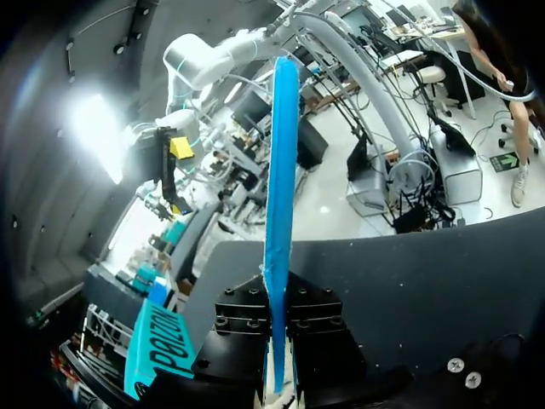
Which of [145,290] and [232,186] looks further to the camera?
[232,186]

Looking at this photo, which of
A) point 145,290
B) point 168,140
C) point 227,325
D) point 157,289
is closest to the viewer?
point 227,325

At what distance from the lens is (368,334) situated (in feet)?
0.456

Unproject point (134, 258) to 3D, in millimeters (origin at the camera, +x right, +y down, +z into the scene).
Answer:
(-3946, 1337, 3665)

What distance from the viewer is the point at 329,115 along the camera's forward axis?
3.030m

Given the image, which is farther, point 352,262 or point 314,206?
point 314,206

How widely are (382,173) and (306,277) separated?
841 millimetres

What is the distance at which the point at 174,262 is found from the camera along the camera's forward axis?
142.7 cm

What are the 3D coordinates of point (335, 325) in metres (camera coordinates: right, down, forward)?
(0.025, 0.050, 0.064)

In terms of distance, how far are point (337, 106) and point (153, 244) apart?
4862mm

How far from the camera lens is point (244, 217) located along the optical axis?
2741 millimetres

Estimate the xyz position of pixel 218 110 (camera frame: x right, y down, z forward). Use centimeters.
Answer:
(-178.1, -296.9, 456.9)

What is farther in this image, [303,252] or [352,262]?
[303,252]

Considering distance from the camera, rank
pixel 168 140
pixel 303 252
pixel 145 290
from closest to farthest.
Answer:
pixel 168 140 → pixel 303 252 → pixel 145 290

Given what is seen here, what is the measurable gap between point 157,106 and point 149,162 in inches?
155.31

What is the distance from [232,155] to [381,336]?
219.0 cm

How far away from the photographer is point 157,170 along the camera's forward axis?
0.265 metres

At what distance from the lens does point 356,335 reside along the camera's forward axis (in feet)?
0.484

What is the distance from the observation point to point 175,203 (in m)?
0.263

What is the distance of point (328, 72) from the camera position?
492 millimetres

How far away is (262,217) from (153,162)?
194.7 centimetres

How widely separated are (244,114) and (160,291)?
212.5 centimetres

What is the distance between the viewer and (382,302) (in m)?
0.152
